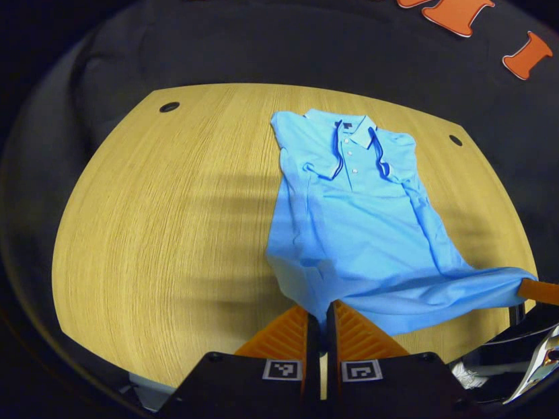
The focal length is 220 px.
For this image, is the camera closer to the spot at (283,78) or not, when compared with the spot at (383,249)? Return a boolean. false
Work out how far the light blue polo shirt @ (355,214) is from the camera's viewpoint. I'd estimate 30.5 centimetres.
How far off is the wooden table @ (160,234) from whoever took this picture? Somewhere near 27.4 centimetres.
